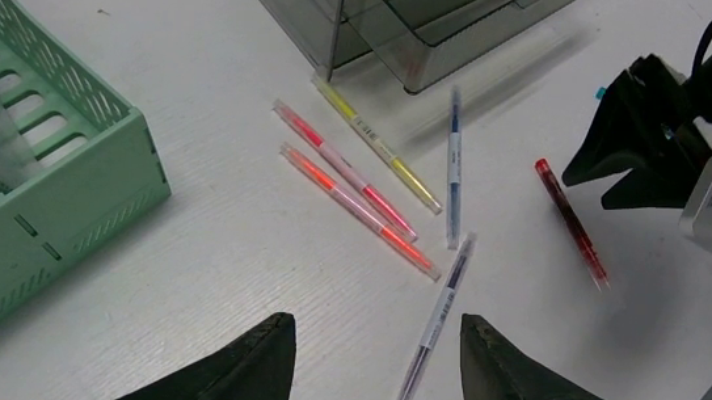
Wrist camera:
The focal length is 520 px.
- Put a dot at the midpoint of the pink-red pen at [329, 154] and the blue pen at [454, 143]: is the pink-red pen at [329, 154] to the dot's left or right?
A) left
B) right
- A
- If the gripper were lined up over the blue pen at [454, 143] but meant to reach the pink-red pen at [329, 154], which way should it shift in the image, left or right?
A) left
B) right
- A
